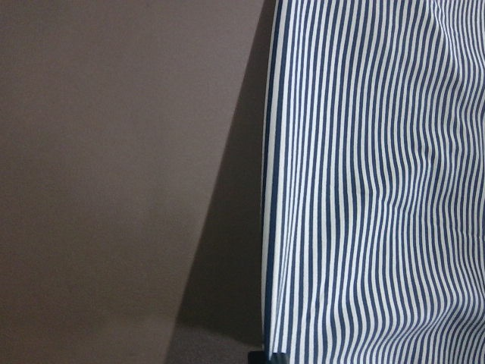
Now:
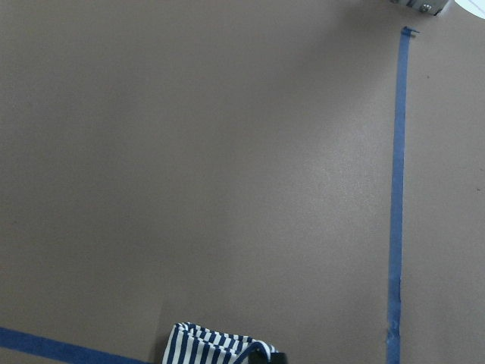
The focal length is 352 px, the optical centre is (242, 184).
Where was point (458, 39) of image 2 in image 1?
out of view
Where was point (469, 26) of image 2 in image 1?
out of view
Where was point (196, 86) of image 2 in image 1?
out of view
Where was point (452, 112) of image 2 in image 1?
out of view
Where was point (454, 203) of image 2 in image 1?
out of view
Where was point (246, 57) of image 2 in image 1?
out of view
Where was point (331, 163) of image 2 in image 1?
out of view
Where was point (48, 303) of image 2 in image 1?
out of view
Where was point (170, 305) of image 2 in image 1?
out of view
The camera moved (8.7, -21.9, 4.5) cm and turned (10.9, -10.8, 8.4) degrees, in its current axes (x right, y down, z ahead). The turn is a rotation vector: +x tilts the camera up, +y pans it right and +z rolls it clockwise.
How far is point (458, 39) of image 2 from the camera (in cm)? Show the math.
Match in image 1: out of view, so can't triangulate
Estimated depth: about 36.7 cm
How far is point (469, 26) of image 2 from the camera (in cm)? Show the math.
Match in image 1: out of view, so can't triangulate
Estimated depth: about 37.8 cm
